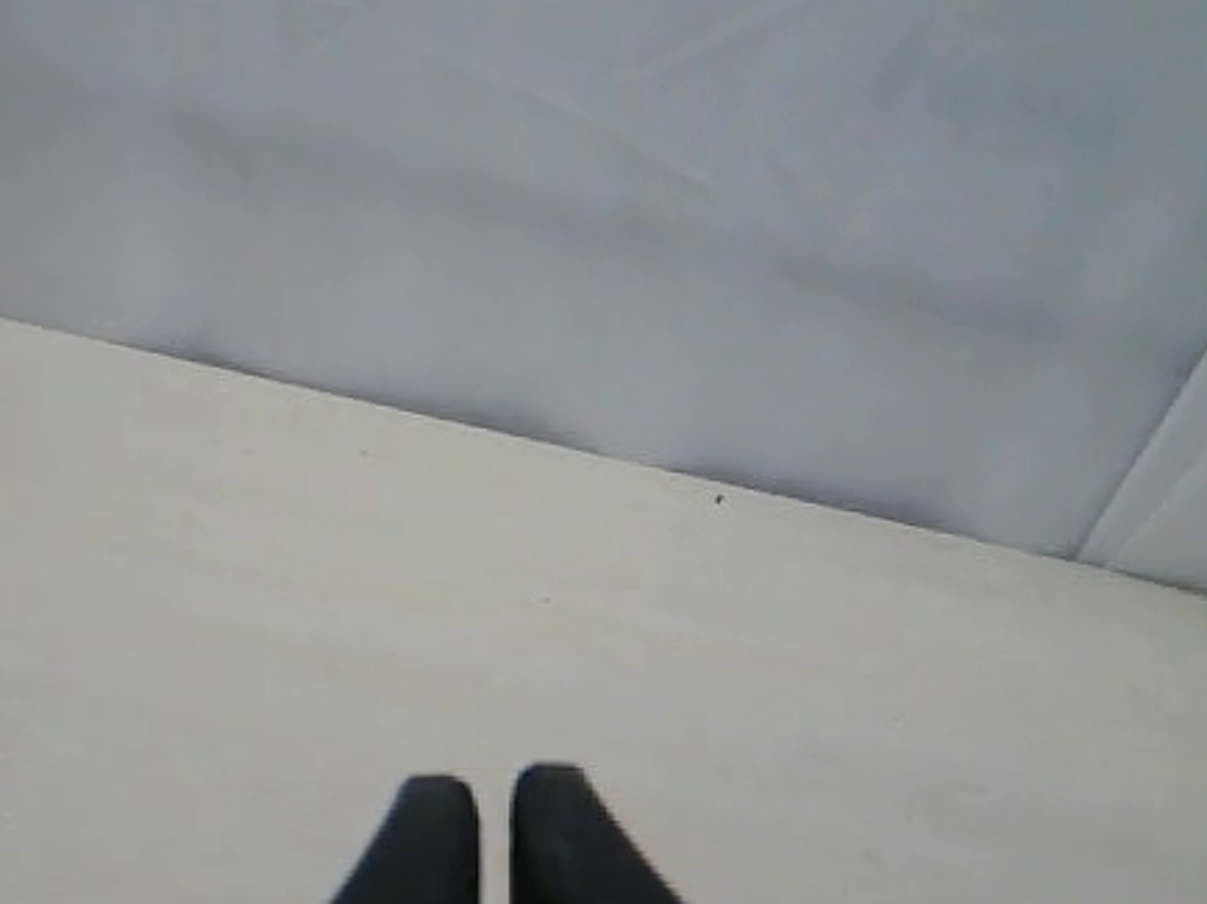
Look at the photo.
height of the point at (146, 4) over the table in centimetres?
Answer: 16.0 centimetres
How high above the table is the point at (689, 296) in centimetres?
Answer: 9.1 centimetres
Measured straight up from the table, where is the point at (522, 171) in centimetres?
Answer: 13.0 centimetres
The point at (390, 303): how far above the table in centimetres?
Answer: 5.1 centimetres
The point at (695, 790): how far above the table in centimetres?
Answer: 0.0 centimetres
